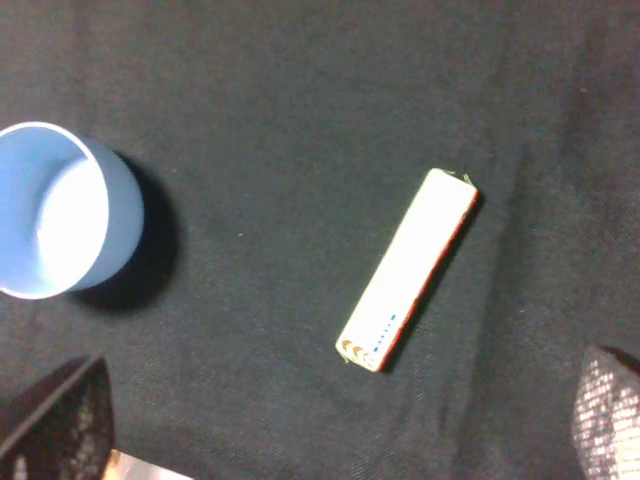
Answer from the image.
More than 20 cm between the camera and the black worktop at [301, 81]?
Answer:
yes
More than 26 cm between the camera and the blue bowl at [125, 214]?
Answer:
yes
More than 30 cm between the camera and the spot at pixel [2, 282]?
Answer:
yes
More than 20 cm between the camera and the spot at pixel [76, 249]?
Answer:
yes
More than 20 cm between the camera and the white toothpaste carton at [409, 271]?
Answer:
yes
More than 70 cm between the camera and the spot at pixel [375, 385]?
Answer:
no
